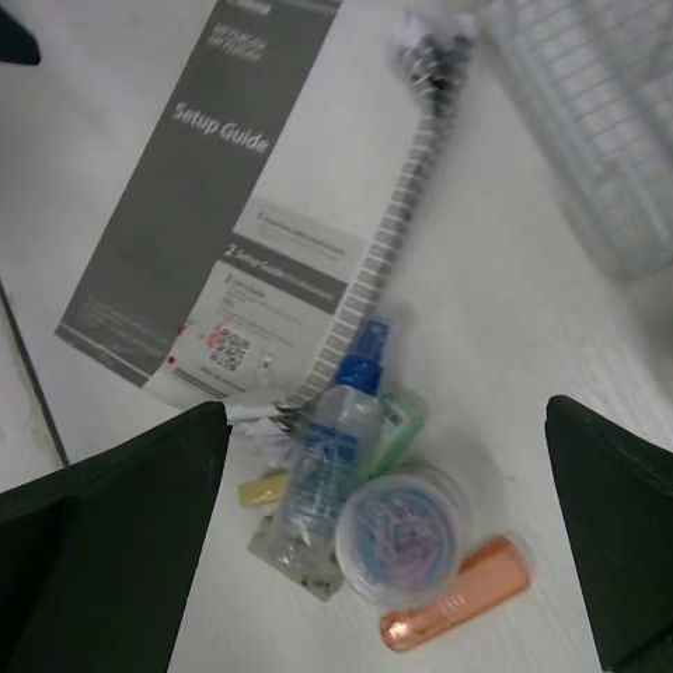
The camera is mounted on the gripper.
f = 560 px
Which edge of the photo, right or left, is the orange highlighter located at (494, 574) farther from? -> left
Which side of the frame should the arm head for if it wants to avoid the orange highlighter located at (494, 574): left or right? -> left
